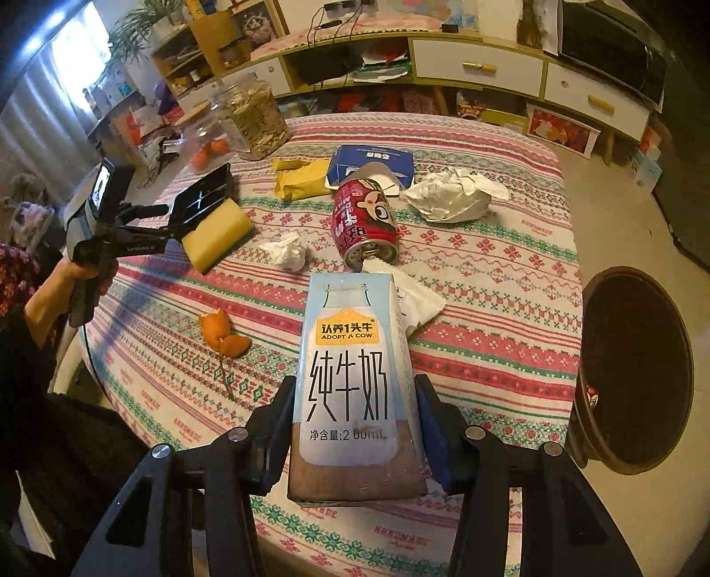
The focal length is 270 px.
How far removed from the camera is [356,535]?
0.149 metres

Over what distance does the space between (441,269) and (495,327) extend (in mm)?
71

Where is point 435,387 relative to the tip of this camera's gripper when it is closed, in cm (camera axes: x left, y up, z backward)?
(-5.8, -2.0, -6.4)

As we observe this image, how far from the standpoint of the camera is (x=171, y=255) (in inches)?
12.85

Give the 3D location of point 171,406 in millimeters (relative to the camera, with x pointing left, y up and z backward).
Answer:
(191, -97, -222)

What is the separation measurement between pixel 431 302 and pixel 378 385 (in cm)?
12.5

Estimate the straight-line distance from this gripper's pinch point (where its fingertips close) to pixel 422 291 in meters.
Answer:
0.110

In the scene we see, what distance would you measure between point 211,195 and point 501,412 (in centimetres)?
41.3

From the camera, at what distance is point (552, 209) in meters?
0.248

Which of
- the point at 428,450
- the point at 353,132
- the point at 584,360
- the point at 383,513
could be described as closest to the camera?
the point at 428,450

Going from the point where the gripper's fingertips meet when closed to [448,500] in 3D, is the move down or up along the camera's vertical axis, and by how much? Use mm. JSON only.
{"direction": "down", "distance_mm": 97}

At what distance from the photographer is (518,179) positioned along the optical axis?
0.879 ft

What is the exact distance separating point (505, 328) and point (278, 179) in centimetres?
32.2

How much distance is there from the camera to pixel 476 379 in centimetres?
18.9

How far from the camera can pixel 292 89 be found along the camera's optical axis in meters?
0.876

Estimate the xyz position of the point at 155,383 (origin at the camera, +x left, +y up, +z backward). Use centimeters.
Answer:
(22.3, -7.9, -23.7)

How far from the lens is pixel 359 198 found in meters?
0.230

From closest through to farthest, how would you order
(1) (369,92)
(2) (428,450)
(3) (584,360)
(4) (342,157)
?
1. (2) (428,450)
2. (3) (584,360)
3. (4) (342,157)
4. (1) (369,92)

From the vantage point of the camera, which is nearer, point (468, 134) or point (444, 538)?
point (444, 538)

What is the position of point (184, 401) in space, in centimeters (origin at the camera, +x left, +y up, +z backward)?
(17.1, -8.9, -22.3)

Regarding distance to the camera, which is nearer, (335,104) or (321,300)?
(321,300)

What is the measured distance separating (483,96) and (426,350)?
3.449ft

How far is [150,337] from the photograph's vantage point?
0.267 m

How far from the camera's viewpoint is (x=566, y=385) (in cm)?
17.1

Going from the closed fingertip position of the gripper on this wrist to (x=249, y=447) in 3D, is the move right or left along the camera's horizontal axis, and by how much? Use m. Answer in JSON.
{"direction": "left", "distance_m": 0.033}

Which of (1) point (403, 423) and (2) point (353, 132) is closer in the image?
(1) point (403, 423)

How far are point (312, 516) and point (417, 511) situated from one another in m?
0.078
